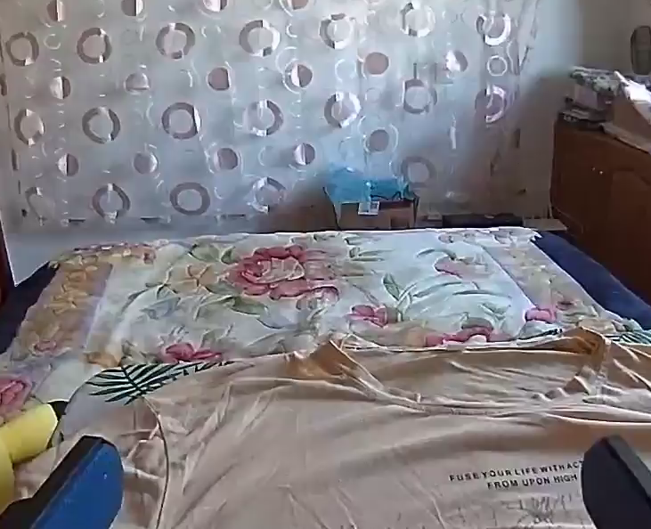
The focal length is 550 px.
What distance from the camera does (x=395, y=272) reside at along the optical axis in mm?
1319

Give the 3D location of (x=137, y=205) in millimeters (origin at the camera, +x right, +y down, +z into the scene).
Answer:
(-748, -240, 2101)

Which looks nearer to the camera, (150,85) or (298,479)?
(298,479)

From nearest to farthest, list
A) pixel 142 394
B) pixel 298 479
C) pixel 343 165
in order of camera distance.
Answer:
pixel 298 479, pixel 142 394, pixel 343 165

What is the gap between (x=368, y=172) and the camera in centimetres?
219.0

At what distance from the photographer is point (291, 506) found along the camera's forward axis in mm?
307

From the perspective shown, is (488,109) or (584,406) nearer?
(584,406)

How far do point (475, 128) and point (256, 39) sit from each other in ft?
3.095

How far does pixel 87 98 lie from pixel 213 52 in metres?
0.517

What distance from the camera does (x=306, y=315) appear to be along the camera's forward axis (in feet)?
3.664

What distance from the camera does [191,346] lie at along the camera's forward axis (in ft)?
3.304

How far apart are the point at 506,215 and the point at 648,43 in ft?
3.411

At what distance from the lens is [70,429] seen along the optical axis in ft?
1.226

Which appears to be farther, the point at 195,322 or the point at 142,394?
the point at 195,322

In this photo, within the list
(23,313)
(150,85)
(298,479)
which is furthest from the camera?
(150,85)

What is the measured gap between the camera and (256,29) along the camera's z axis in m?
1.939

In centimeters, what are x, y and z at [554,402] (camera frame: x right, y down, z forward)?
(17.2, 10.4, 38.1)

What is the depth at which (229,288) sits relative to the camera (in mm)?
1246

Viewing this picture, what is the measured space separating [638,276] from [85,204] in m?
2.127

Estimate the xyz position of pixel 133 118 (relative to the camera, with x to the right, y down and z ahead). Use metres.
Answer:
(-0.741, -0.564, 1.983)

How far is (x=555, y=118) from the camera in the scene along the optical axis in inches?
86.55

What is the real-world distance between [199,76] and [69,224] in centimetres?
79.6

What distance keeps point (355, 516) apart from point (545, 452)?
138mm
